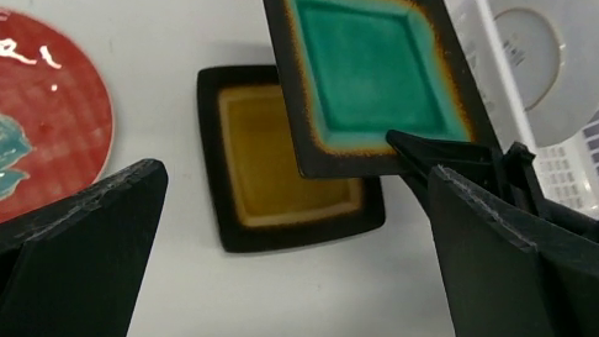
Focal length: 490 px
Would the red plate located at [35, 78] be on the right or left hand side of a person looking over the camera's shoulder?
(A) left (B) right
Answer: (A)
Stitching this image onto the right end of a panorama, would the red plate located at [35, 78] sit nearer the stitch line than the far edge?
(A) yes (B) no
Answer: (A)
